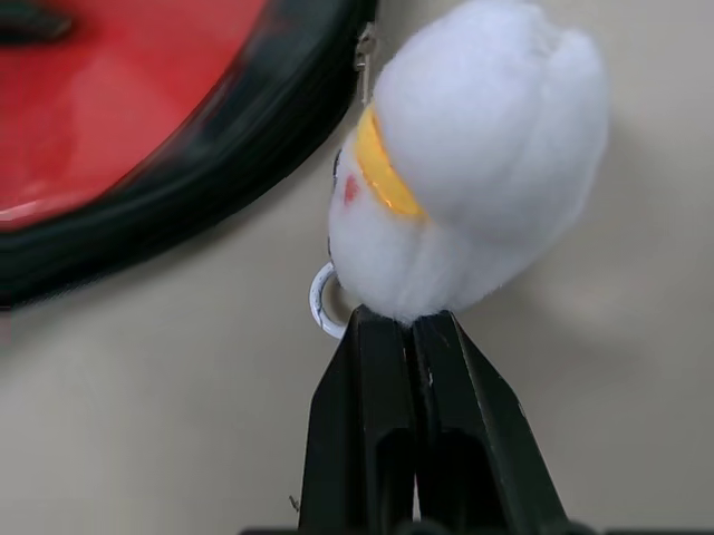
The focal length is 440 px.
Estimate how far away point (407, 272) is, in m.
0.074
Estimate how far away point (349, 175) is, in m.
0.079
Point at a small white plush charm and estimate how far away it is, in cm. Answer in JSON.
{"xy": [474, 167], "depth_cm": 6.2}
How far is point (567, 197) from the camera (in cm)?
6.6
